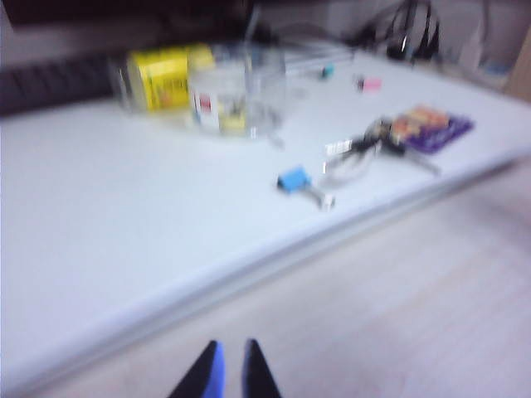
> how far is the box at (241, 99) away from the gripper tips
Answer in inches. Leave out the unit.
11.5
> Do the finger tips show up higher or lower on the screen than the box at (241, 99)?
lower
